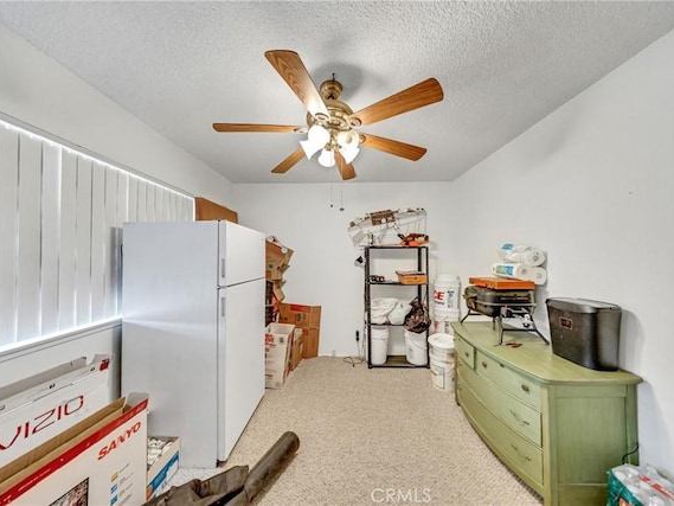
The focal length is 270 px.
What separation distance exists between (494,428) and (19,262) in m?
2.84

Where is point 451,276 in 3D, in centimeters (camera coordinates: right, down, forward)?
(138, 28, 321)

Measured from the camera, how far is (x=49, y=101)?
138 cm

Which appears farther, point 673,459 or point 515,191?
point 515,191

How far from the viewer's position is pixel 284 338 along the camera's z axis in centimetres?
276

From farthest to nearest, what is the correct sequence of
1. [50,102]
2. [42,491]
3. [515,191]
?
[515,191], [50,102], [42,491]

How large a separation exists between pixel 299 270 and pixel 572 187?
2.89 metres

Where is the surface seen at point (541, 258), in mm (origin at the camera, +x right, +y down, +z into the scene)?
(1509, 43, 1972)

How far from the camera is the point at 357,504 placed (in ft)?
4.83

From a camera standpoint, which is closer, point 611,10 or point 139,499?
point 611,10

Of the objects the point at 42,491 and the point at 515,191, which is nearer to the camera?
the point at 42,491

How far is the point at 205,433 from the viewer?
170 centimetres

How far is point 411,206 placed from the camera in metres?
3.61

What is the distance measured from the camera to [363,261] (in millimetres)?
3561

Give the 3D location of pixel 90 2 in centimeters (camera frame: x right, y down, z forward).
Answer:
(-100, -101, 107)

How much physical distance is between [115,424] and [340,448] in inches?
54.0

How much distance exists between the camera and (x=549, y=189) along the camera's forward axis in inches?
76.7

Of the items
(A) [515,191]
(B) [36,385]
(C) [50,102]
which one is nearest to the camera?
(B) [36,385]

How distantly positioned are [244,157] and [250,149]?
0.21m

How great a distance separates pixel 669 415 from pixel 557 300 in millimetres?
645

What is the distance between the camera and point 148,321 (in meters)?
1.75

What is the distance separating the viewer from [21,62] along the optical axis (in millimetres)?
1254

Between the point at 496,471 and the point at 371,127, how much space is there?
2.50 m
